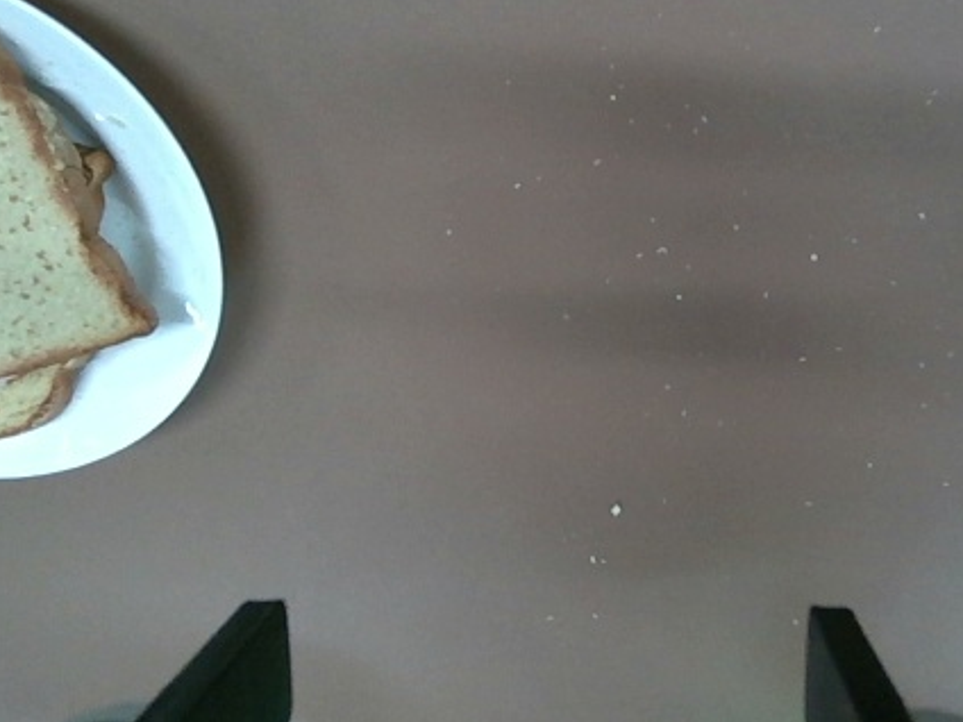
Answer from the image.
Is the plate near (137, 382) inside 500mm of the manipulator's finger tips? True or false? true
